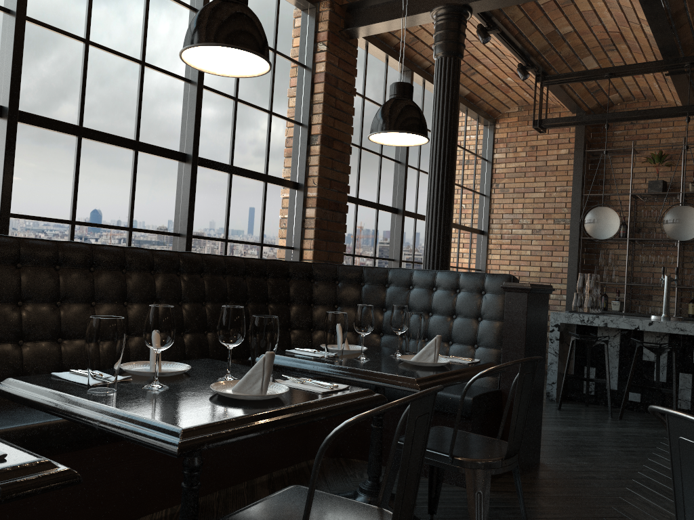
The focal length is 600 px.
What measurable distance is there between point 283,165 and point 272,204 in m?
0.36

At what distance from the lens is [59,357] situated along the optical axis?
110 inches

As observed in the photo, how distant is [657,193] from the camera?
7.40 metres

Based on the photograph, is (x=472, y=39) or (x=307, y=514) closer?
(x=307, y=514)

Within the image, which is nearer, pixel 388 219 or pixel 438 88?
pixel 438 88

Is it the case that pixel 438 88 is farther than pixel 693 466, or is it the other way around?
pixel 438 88

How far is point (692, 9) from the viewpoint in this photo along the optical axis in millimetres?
5140

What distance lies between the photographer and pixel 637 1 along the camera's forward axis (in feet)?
16.0

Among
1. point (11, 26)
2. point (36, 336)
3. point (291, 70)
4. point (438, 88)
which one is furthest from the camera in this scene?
point (291, 70)

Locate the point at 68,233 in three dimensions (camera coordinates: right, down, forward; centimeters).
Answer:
(-162, -15, 351)

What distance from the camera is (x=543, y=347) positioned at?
3884 millimetres

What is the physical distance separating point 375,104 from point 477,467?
179 inches

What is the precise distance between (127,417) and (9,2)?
2.77 m

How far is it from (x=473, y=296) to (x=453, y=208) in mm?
3808

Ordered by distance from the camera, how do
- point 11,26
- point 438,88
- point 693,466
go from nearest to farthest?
point 693,466
point 11,26
point 438,88

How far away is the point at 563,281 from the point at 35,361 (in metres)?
6.76

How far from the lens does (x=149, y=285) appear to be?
3.27 metres

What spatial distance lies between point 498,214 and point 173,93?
18.2 feet

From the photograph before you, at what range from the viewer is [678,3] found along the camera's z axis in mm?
4964

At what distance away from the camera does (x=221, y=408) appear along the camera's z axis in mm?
1572

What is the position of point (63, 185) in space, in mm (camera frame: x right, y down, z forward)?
(-1637, -432, 3470)

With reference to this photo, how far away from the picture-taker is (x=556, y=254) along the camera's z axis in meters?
8.01

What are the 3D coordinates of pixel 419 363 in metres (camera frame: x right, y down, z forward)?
(0.31, 0.45, 2.59)
